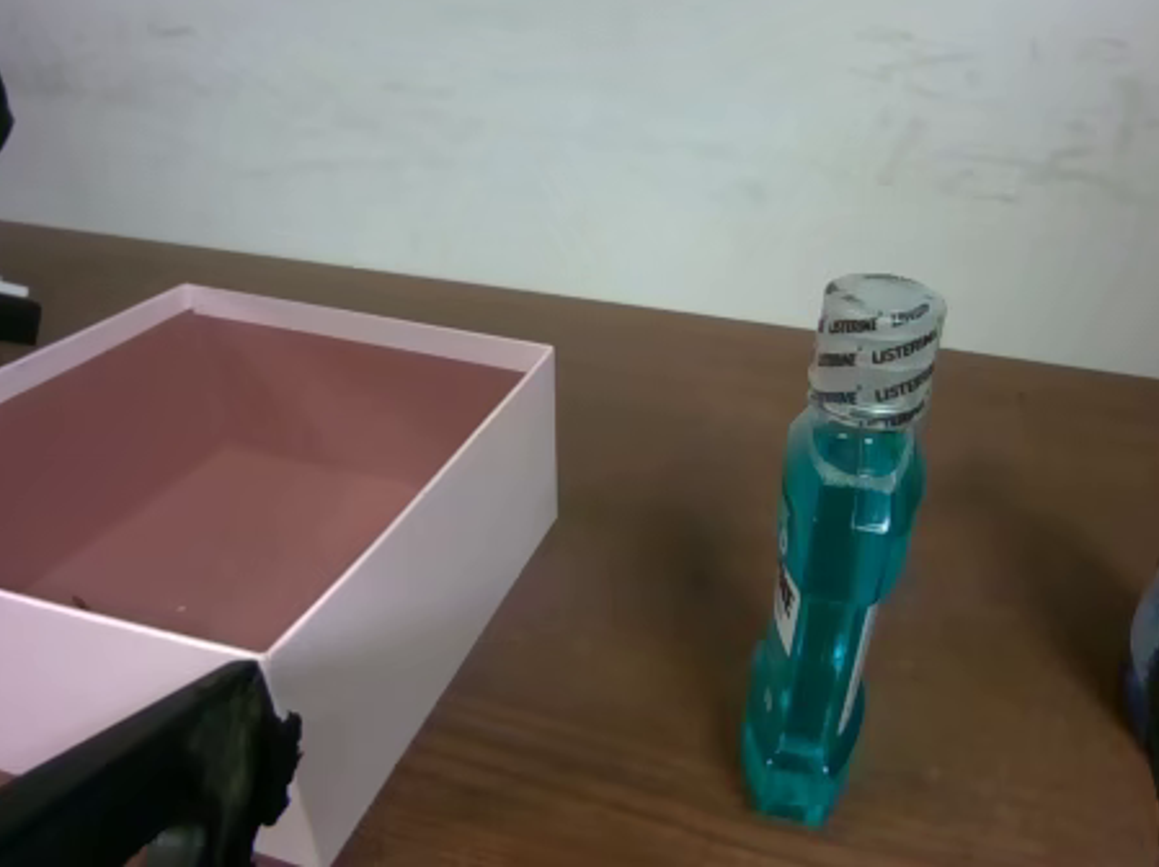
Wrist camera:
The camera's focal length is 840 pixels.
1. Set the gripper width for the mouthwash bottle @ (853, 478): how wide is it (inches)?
1.3 inches
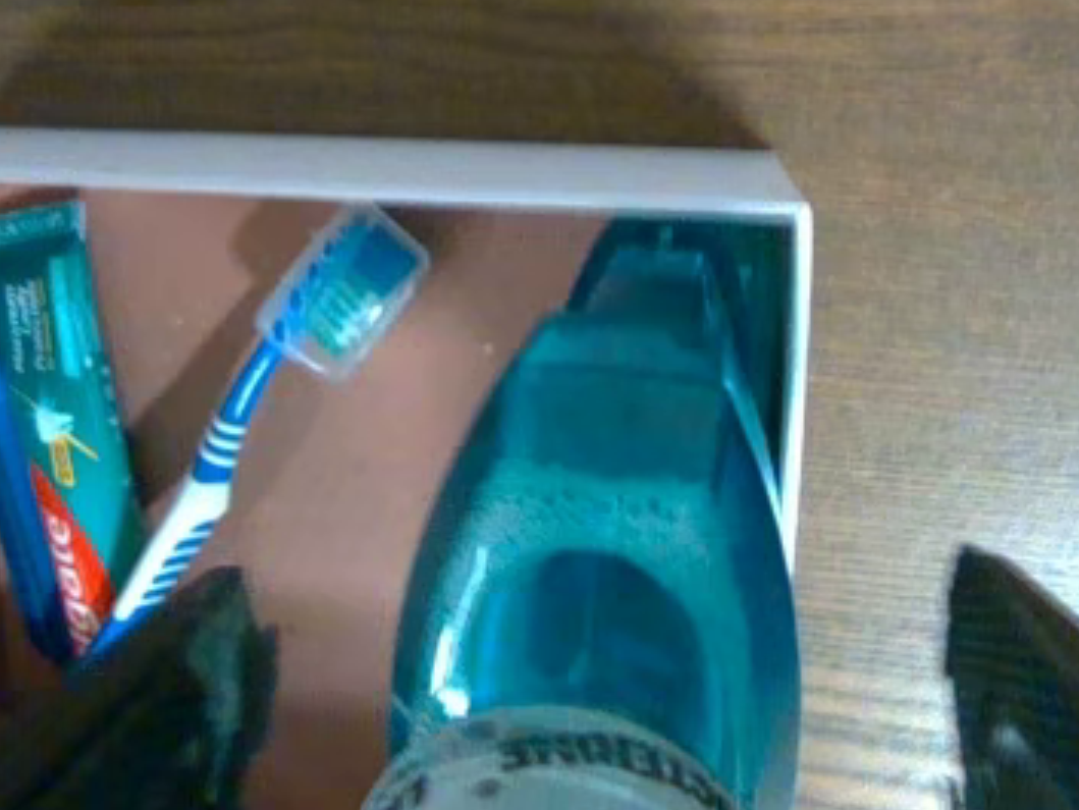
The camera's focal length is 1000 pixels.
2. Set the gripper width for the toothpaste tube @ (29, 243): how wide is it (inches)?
0.9 inches
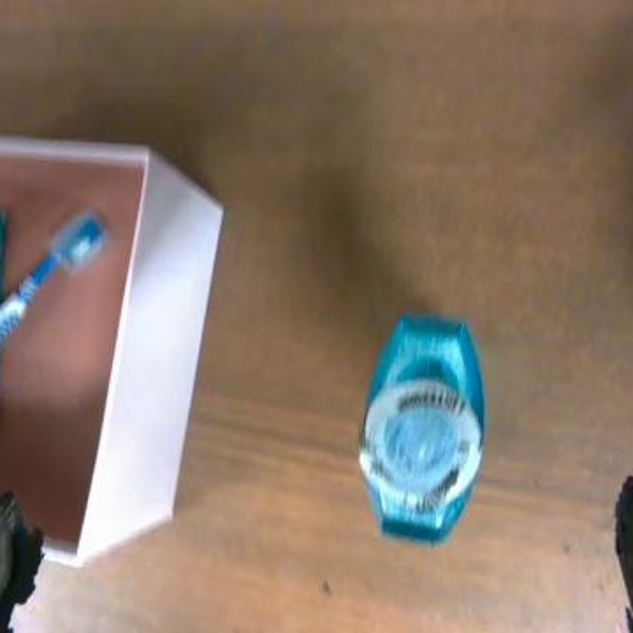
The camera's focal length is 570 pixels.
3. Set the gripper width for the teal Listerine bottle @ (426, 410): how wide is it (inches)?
1.1 inches
